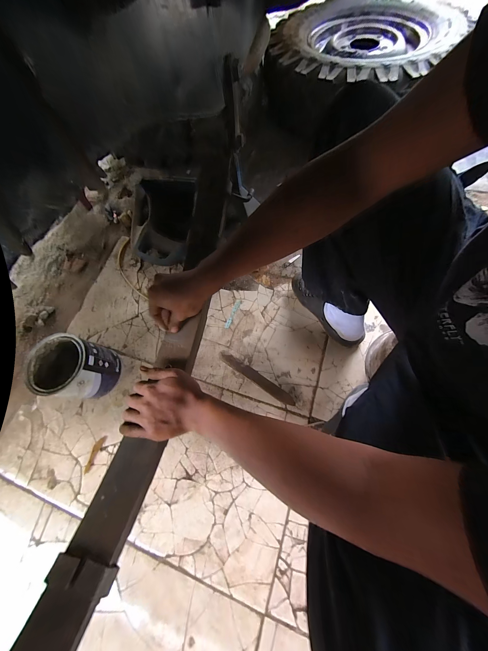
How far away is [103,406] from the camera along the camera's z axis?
2.048 ft

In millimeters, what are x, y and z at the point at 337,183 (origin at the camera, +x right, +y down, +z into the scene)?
(109, -166, 262)

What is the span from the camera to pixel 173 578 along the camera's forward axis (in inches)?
19.16

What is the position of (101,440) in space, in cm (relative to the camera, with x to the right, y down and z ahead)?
(-37.9, 30.4, 59.5)

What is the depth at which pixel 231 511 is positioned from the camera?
531mm

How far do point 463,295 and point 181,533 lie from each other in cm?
69.9

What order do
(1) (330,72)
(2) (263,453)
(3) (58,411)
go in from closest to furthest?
(2) (263,453), (3) (58,411), (1) (330,72)

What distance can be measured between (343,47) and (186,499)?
62.79 inches

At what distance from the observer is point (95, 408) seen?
2.037 ft

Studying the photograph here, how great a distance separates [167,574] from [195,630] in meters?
0.108

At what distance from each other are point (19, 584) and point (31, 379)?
426 mm

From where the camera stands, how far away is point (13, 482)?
1.865 feet

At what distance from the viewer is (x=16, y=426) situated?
0.607 meters

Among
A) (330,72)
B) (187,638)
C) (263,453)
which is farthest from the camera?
(330,72)

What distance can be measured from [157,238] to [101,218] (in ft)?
0.812

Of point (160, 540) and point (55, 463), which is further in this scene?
point (55, 463)

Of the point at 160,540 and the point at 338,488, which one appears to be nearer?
the point at 338,488

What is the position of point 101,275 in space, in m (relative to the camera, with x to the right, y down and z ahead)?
(-0.488, -0.173, 0.768)

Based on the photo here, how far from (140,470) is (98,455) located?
0.357 m

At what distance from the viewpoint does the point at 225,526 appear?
0.521 meters

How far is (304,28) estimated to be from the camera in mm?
841

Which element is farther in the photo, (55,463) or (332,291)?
(55,463)

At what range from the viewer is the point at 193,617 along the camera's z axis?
464 mm
